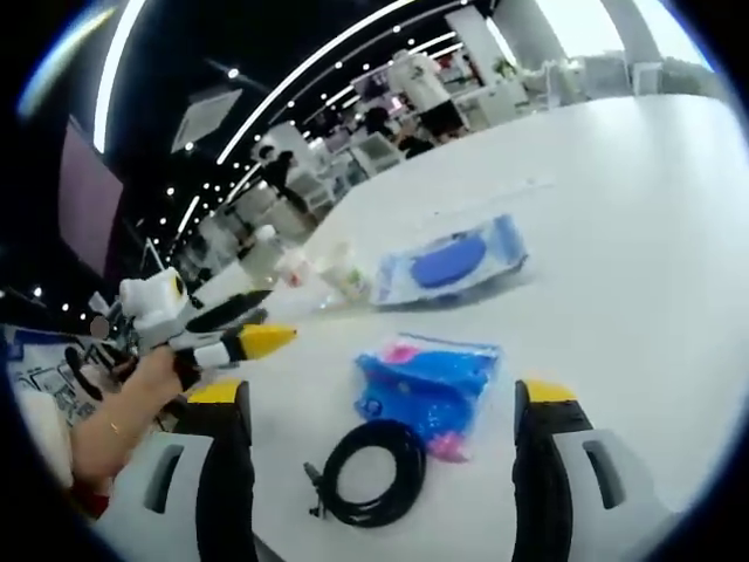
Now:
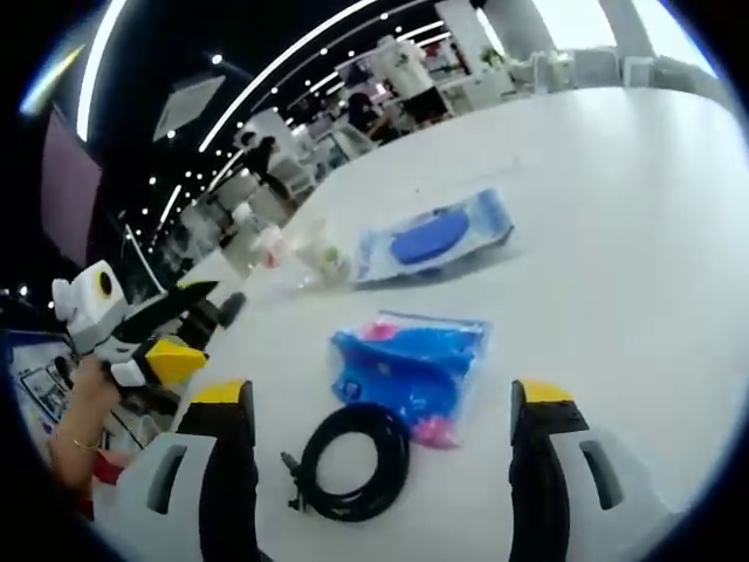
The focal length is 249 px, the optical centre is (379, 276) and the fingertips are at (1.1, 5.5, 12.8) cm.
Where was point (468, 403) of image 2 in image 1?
[481, 421]
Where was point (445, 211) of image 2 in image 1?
[463, 235]
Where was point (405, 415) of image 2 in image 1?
[422, 431]
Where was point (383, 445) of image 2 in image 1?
[401, 458]
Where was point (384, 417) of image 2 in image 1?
[403, 433]
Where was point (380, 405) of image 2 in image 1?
[400, 422]
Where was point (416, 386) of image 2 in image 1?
[432, 405]
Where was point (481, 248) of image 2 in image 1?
[497, 275]
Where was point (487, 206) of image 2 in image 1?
[503, 233]
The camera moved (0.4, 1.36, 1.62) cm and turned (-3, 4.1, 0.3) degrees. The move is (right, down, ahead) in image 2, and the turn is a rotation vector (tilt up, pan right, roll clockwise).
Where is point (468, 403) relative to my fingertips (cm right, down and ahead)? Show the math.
Match in image 1: (481, 421)
Lens distortion: too large to triangulate
Depth by eye ≈ 15.7 cm
Right of the camera ≈ 6.5 cm
Down from the camera ≈ 9.3 cm
Offset = (right, down, depth) − fingertips = (6.5, 9.3, 15.7) − (1.1, 5.5, 12.8) = (5.4, 3.8, 2.9) cm
Would closing now pinch that exact spot? no
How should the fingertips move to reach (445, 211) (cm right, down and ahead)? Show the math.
Match in image 1: (463, 235)
Lens distortion: too large to triangulate
Depth by eye ≈ 32.8 cm
Right of the camera ≈ 9.1 cm
Down from the camera ≈ -9.0 cm
Offset = (right, down, depth) − fingertips = (9.1, -9.0, 32.8) − (1.1, 5.5, 12.8) = (8.0, -14.5, 20.0) cm
Would closing now pinch that exact spot? no
